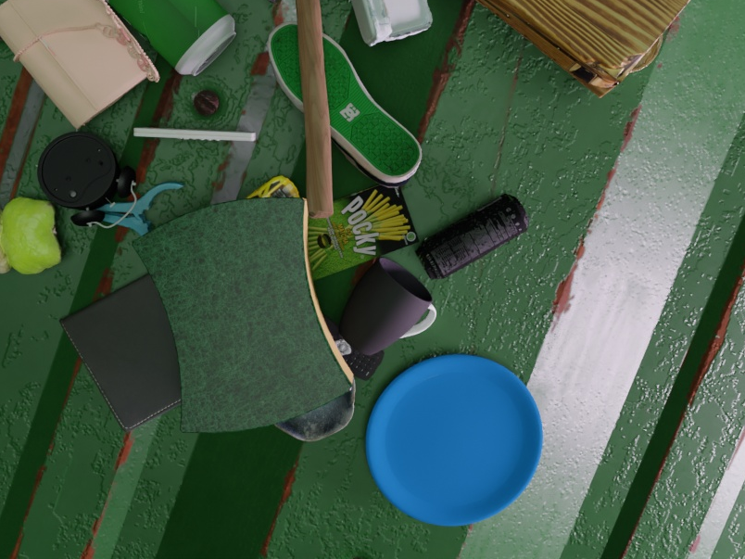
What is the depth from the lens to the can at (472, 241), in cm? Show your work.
Edge pixels: (423, 266), (524, 207)
Real size across the line of sight ≈ 14.1 cm
Apparent size = sqrt((524 - 423)^2 + (266 - 207)^2) = 117 px
Focal length ≈ 850 px
Distance = focal length * real size / apparent size = 850 * 14.1 / 117 = 102.4 cm
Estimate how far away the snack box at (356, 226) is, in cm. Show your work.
Edge pixels: (308, 254), (410, 215)
Real size across the line of sight ≈ 13.3 cm
Apparent size = sqrt((410 - 308)^2 + (254 - 215)^2) = 109 px
Distance = focal length * real size / apparent size = 850 * 13.3 / 109 = 103.7 cm
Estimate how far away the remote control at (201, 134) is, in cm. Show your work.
Edge pixels: (132, 131), (256, 137)
Real size across the line of sight ≈ 14.5 cm
Apparent size = sqrt((256 - 132)^2 + (137 - 131)^2) = 124 px
Distance = focal length * real size / apparent size = 850 * 14.5 / 124 = 99.4 cm
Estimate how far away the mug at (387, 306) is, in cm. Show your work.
Edge pixels: (419, 280), (351, 348)
Real size across the line of sight ≈ 11.6 cm
Apparent size = sqrt((419 - 351)^2 + (348 - 280)^2) = 96 px
Distance = focal length * real size / apparent size = 850 * 11.6 / 96 = 102.7 cm
